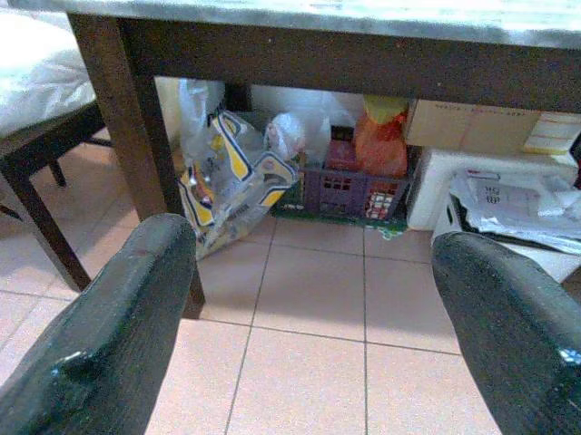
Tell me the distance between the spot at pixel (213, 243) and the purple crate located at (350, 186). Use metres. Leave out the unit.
0.41
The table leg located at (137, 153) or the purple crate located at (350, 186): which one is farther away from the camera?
purple crate
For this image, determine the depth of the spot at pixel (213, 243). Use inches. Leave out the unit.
39
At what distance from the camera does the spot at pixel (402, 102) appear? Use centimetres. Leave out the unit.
95
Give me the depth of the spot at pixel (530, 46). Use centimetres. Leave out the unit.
39
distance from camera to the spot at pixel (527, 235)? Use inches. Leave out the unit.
31
